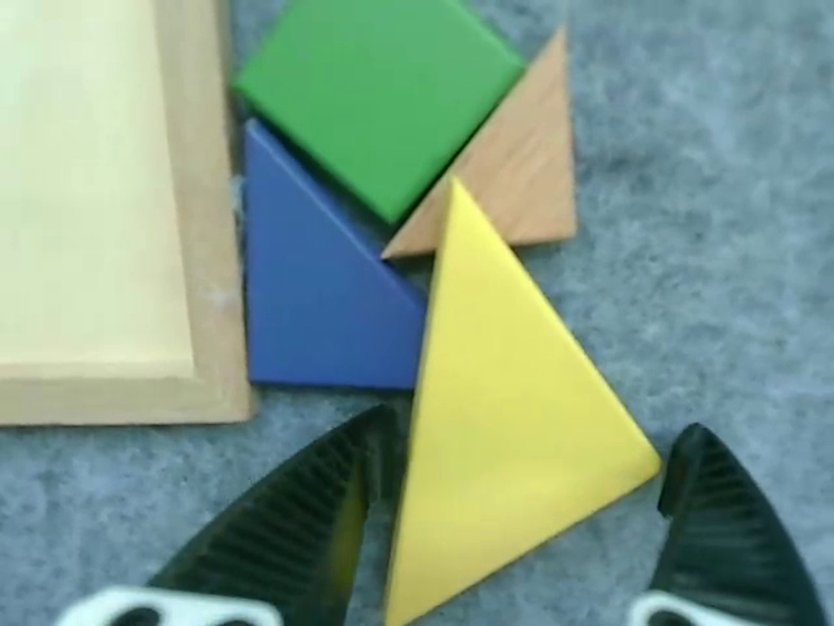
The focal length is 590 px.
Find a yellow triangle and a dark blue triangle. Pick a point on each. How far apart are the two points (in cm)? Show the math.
Yellow triangle: at (502, 406), depth ~ 10.6 cm
Dark blue triangle: at (319, 300), depth ~ 11.1 cm
Difference in the image plane ~ 3.9 cm
Depth difference = 11.1 - 10.6 = 0.5 cm
Total distance = sqrt(difference in the image plane**2 + depth difference**2) = sqrt(3.9**2 + 0.5**2) = 3.9 cm
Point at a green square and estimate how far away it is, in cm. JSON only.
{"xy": [379, 91], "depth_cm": 10.0}
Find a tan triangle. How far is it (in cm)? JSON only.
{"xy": [515, 171], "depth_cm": 10.2}
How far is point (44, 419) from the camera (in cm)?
12.1
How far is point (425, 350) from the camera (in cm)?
10.6
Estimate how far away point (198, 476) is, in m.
0.127
